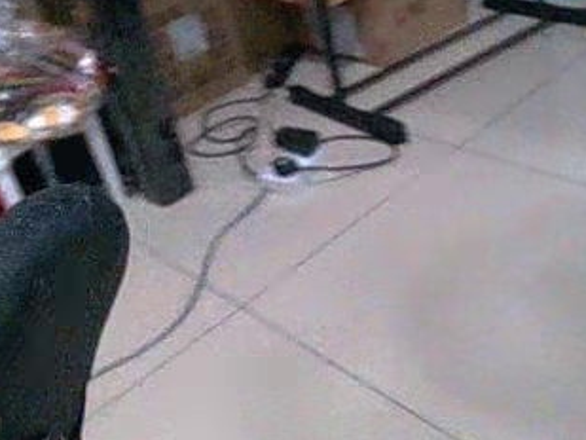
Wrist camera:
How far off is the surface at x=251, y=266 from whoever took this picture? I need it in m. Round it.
1.32 m
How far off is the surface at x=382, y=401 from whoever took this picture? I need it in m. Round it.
1.04 m
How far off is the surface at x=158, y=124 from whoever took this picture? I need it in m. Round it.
1.48 m
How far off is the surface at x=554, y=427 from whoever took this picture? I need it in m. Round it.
0.95 m
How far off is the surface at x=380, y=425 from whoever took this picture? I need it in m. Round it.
1.01 m
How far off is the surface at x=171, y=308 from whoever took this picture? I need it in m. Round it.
1.28 m
